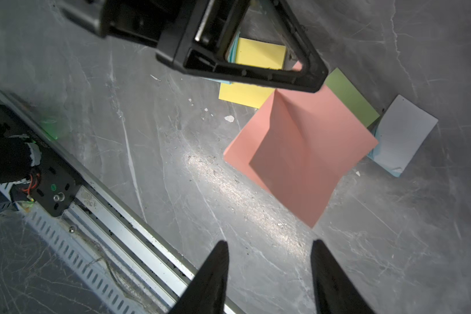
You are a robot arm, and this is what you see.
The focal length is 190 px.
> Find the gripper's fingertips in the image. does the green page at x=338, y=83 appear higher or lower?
higher
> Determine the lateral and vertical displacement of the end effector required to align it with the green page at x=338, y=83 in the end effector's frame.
89 mm to the right, then 40 mm up
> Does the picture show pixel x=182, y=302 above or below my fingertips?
below
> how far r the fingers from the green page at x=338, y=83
205 mm
